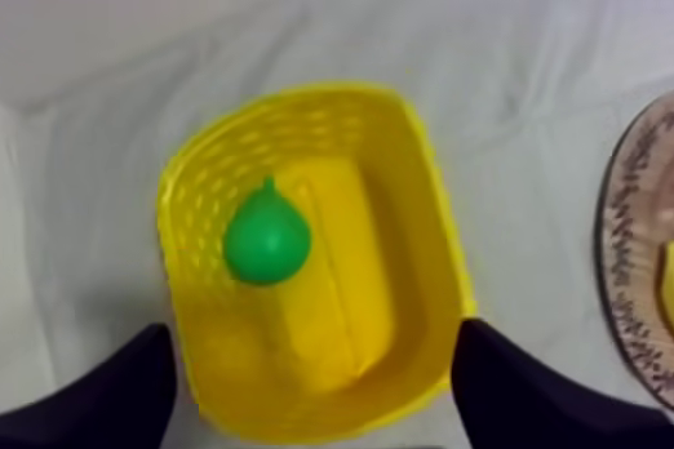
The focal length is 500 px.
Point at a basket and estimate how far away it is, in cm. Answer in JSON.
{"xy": [318, 352], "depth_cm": 41.6}
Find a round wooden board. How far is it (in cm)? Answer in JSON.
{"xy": [668, 199], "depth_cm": 36.8}
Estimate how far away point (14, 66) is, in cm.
45.4
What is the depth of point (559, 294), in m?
0.384
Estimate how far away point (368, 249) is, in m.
0.424
